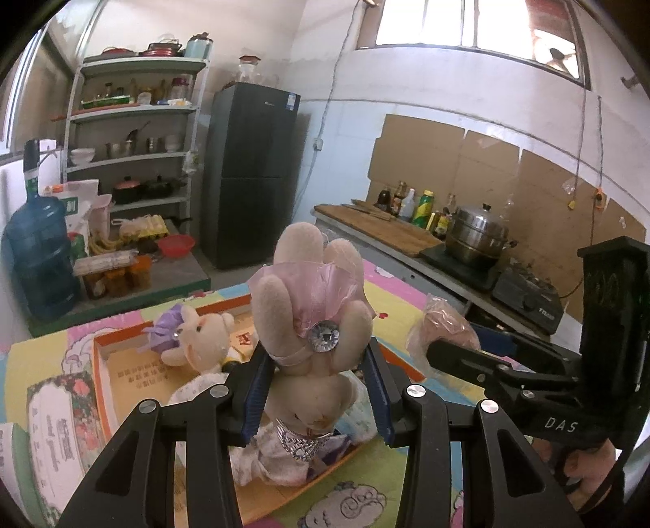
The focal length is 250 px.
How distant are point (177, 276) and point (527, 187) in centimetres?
168.9

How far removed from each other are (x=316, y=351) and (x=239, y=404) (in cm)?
4.3

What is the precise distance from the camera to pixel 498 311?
683 mm

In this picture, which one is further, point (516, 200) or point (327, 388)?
point (516, 200)

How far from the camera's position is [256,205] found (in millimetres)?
1936

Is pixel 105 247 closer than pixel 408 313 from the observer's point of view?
No

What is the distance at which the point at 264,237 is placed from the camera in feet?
7.11

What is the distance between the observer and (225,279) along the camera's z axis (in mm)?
1897

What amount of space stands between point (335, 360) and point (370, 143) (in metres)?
1.75

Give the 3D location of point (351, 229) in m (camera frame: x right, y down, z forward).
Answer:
(0.135, -0.213, 1.090)

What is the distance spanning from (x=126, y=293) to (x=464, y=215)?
132.2 cm

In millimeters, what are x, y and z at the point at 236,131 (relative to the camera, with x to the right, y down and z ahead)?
(-595, -1033, 1484)

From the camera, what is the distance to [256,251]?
2.17 metres

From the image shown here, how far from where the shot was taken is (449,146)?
3.773 feet

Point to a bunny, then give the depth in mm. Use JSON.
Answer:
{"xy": [312, 324], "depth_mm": 105}

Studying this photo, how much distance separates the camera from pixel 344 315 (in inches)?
4.26

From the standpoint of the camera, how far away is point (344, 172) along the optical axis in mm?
1749

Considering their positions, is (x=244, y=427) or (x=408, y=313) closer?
(x=244, y=427)
